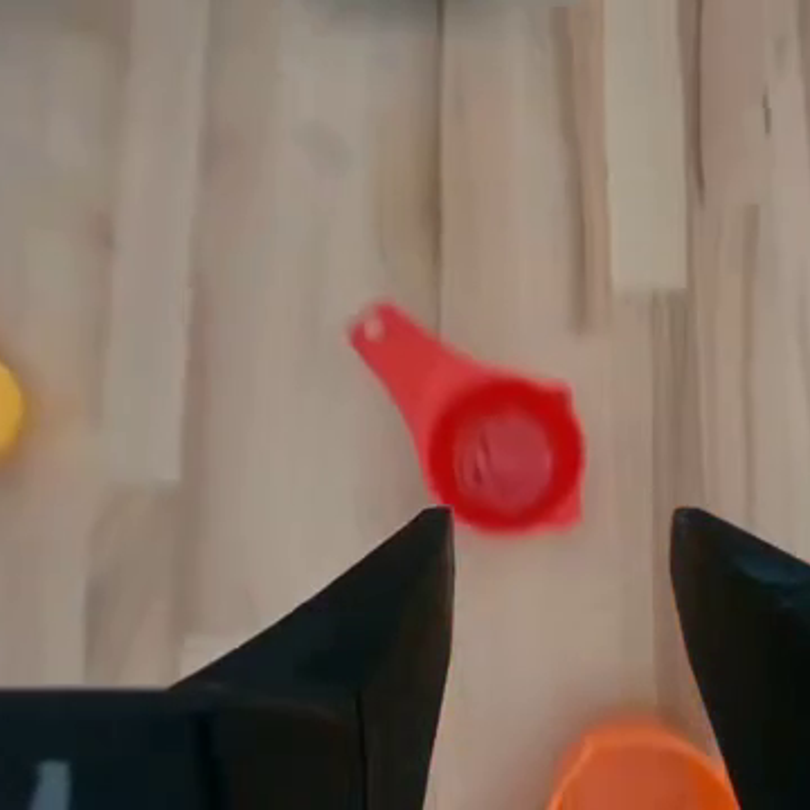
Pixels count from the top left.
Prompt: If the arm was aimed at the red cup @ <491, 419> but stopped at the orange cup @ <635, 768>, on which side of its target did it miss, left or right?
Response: right

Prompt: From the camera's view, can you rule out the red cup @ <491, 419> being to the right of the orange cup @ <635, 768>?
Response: yes

